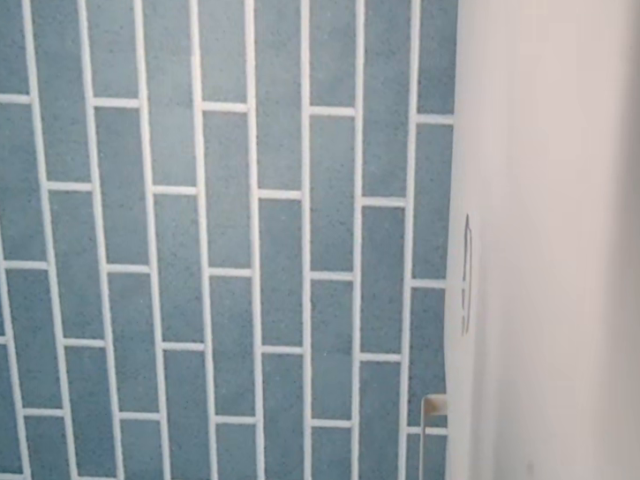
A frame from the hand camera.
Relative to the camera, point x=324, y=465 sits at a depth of 0.556 m.
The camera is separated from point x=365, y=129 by 0.460 m.
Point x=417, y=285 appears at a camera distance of 0.495 m.
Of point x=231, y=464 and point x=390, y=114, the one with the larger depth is point x=231, y=464.
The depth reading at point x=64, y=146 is 0.507 m.
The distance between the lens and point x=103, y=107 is 0.492 m.
